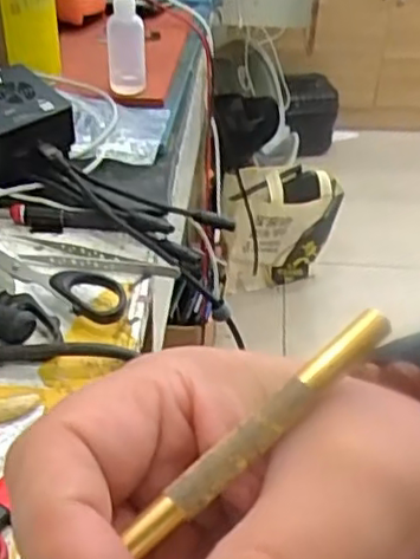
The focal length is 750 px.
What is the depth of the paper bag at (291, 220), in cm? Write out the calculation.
Endpoints: (281, 166), (281, 286)
True size: about 27.7 cm
Size in pixels = 286 - 166 = 120 px
Depth = focal length * true size / size in pixels = 750 * 27.7 / 120 = 173.1 cm
